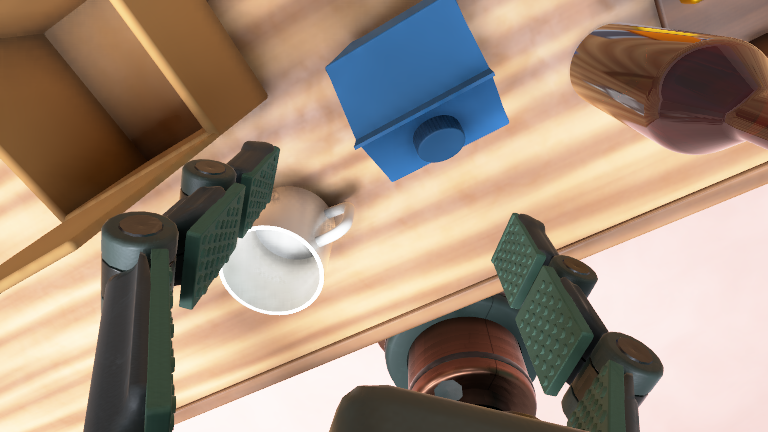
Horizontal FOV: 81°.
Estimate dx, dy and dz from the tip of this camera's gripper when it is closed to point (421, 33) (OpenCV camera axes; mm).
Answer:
(20, -111, 96)

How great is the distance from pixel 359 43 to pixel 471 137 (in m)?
0.11

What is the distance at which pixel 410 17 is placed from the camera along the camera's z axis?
0.27 metres

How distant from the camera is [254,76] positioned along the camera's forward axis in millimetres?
436

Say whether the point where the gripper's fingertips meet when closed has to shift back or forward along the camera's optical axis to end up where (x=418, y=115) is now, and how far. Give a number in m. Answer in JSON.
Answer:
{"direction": "forward", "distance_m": 0.081}

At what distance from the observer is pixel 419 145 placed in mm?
276

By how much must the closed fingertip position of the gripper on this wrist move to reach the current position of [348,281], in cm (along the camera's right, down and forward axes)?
(-4.5, 7.7, 37.4)

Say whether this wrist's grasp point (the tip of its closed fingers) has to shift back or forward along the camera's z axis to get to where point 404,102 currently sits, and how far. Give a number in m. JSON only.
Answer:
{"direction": "forward", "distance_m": 0.096}

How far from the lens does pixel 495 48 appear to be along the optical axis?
0.42 m

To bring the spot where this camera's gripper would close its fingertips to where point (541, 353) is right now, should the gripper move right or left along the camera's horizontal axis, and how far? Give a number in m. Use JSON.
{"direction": "right", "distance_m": 0.045}

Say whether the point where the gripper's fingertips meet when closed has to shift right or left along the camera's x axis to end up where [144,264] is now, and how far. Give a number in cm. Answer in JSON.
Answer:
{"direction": "left", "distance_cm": 5.3}

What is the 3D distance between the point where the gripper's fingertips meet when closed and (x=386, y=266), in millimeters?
367

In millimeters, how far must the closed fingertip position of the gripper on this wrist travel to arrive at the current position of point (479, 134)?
152

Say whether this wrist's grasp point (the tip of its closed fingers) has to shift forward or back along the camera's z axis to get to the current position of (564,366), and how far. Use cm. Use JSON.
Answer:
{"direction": "back", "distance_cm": 4.8}

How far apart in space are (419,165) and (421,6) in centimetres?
10.9

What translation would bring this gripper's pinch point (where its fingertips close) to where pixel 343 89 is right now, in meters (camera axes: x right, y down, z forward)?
(-0.028, -0.081, 0.109)

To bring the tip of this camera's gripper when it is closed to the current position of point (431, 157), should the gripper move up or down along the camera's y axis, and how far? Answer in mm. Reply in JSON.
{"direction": "up", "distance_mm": 40}

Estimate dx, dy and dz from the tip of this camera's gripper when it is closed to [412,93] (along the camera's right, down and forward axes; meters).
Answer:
(0.014, -0.075, 0.095)

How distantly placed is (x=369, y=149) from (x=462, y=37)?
8.5 centimetres

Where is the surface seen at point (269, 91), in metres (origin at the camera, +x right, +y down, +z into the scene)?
(-0.114, -0.124, 0.449)
